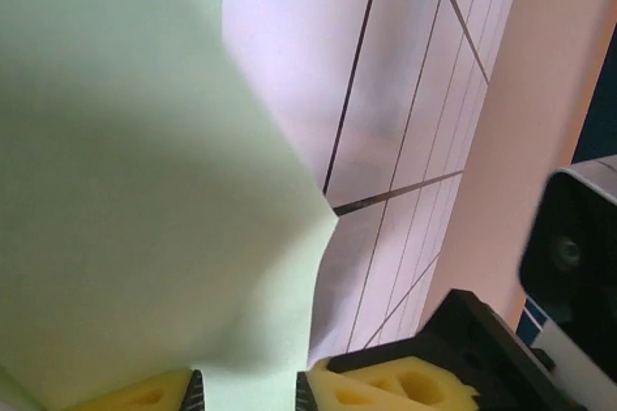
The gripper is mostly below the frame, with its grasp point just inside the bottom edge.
**Question:** In gripper terms, how much left/right and up/down until the tool tip points at the pale green paper near 54,149?
1) 24 mm to the right, 50 mm down
2) 24 mm to the right, 50 mm up
3) 24 mm to the left, 50 mm up
4) 24 mm to the left, 50 mm down
**Answer:** 3)

**Question:** At what distance from the camera does the pale green paper near 54,149 appear?
1) 63 mm
2) 110 mm
**Answer:** 1)

